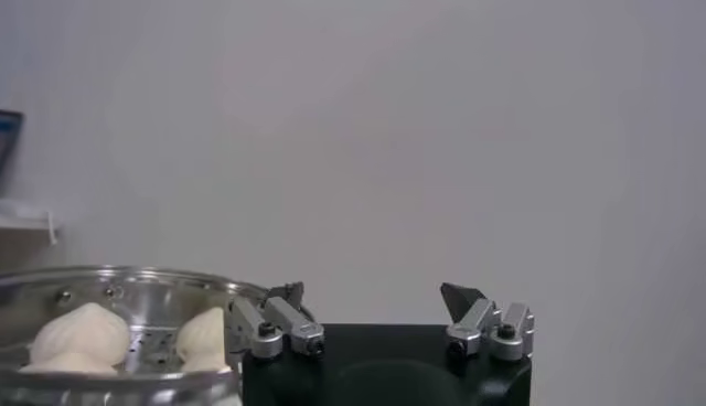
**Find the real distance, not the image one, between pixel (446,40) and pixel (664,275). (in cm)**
Approx. 45.4 cm

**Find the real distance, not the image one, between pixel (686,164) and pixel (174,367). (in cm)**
Approx. 64.7 cm

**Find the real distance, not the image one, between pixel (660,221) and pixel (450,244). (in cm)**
Approx. 26.5 cm

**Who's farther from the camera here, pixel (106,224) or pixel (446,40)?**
Pixel (106,224)

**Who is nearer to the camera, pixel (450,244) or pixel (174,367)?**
Pixel (174,367)

